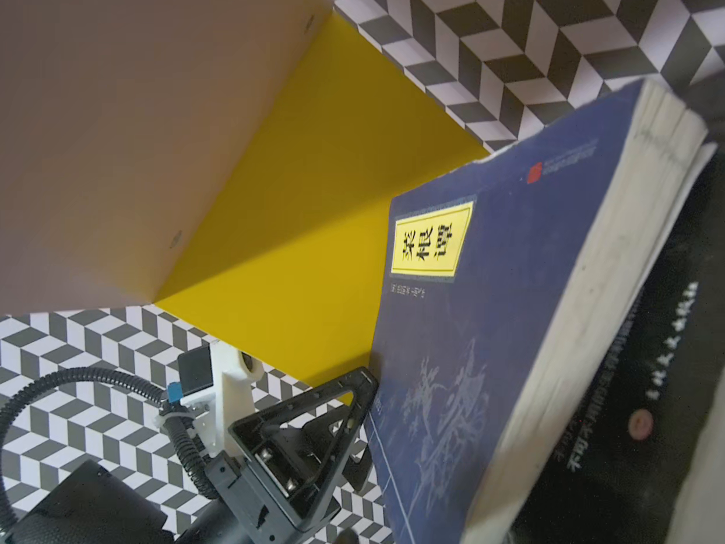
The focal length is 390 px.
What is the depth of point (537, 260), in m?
0.087
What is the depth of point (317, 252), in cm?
24.6
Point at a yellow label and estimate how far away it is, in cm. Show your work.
Position in the image: (430, 236)
Edge pixels: (428, 276), (434, 211)
Size in the image = √((434 − 428)² + (276 − 211)²) = 65 px
True size ≈ 3.0 cm
Distance from the camera = focal length × true size / size in the image = 390 × 3.0 / 65 = 18.0 cm
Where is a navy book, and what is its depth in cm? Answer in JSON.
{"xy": [523, 241], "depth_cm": 9.6}
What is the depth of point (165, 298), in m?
0.223
